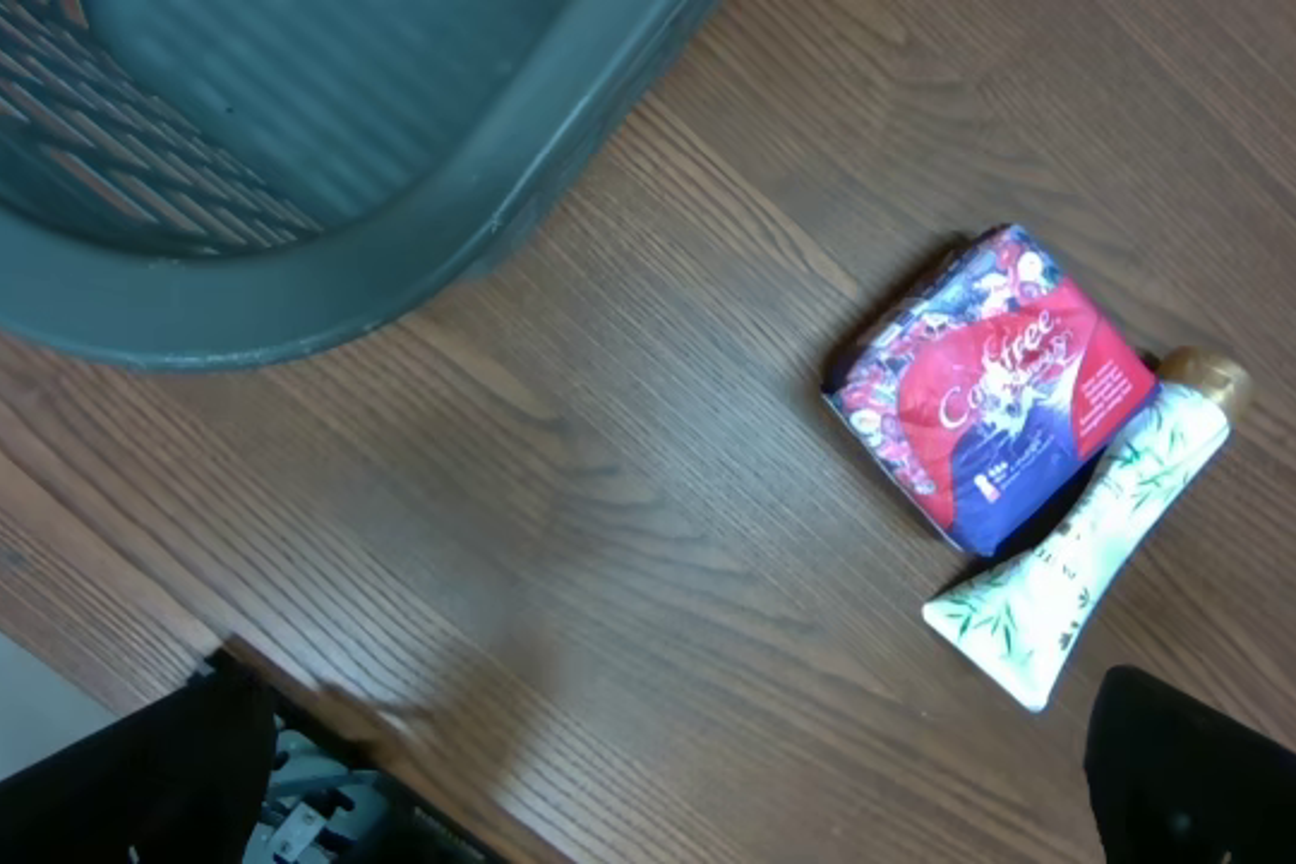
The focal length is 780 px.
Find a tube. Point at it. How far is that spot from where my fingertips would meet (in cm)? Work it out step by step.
Where the fingertips would meet: at (661, 710), depth ≈ 9.5 cm
Tube: at (1014, 615), depth ≈ 40.1 cm
Forward = object depth - fingertip depth = 40.1 - 9.5 = 30.6 cm
Right of the fingertips ≈ 17.9 cm
Down from the fingertips ≈ 6.0 cm
Distance = √(forward² + right² + down²) = √(30.6² + 17.9² + 6.0²) = 36.0 cm
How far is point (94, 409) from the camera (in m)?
0.385
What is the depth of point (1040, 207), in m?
0.439
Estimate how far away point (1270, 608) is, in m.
0.468
